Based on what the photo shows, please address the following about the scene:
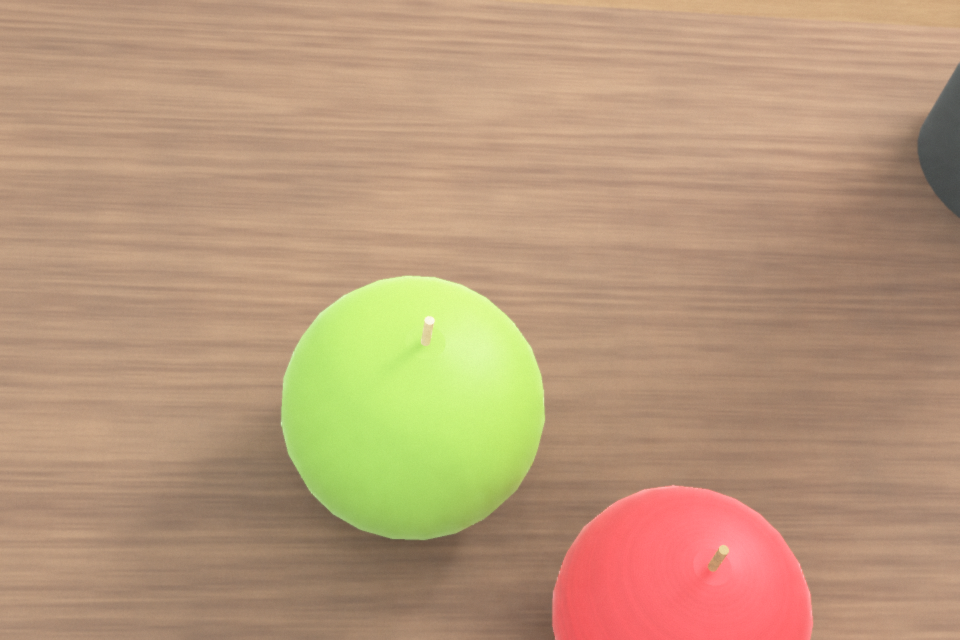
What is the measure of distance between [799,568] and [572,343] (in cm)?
11.9

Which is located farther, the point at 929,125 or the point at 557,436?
the point at 929,125

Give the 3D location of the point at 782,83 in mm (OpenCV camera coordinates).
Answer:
(115, -90, 528)

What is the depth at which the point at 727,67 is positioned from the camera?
52.9 cm

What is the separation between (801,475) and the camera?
17.04 inches

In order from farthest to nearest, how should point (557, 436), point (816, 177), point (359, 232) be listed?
point (816, 177) → point (359, 232) → point (557, 436)

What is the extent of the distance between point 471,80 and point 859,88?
0.495 feet

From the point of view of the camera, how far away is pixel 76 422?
0.410 meters

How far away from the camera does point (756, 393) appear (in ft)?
1.469

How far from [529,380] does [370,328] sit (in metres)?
0.045

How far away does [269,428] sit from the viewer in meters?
0.417

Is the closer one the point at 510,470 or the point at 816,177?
the point at 510,470

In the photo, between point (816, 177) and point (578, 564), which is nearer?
point (578, 564)

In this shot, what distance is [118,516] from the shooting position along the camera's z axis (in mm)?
395

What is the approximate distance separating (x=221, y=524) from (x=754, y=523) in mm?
151

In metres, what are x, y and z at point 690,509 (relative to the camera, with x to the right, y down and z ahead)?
(0.054, 0.048, 0.354)

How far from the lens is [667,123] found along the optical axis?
1.668 feet

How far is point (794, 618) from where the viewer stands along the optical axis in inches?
13.62

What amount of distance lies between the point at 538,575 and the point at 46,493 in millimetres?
143

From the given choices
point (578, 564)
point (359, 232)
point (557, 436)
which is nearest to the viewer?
point (578, 564)

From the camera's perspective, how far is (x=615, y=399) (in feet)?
1.441

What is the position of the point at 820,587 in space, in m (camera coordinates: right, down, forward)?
(0.101, 0.080, 0.412)

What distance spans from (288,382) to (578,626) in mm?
101
